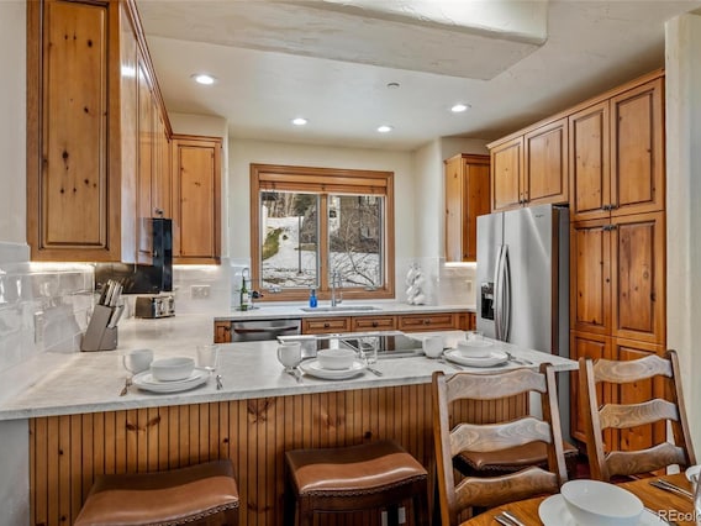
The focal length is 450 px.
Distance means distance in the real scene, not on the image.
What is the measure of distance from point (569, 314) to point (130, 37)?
307 cm

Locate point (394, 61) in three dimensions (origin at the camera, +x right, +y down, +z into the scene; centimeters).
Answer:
(22, -103, 230)

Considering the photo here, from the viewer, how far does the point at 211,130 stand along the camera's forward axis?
153 inches

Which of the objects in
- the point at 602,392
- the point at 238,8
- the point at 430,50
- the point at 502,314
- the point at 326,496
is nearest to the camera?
the point at 326,496

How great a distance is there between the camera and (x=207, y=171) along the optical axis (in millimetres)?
3799

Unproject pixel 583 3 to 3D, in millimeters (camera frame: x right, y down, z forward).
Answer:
(1127, -1260, 2203)

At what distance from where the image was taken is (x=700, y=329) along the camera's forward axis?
2.32 meters

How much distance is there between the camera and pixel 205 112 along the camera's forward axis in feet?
12.5

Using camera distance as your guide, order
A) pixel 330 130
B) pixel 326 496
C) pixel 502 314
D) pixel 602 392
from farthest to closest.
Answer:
pixel 330 130 → pixel 502 314 → pixel 602 392 → pixel 326 496

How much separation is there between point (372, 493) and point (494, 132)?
3.93m

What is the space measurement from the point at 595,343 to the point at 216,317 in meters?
2.85

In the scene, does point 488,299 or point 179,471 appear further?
point 488,299

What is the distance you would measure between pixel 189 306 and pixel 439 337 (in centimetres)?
263

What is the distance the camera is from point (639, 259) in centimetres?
268

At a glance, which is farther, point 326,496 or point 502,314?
point 502,314

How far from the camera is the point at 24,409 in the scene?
136cm

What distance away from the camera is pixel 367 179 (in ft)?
16.4

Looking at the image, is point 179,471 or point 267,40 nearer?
point 179,471

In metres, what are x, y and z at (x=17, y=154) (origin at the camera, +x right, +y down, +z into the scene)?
(-1.12, -0.36, 1.50)

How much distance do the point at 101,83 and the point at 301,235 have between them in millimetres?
3263

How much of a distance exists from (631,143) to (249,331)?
305cm

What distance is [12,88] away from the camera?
1469 mm

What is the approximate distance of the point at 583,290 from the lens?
309cm
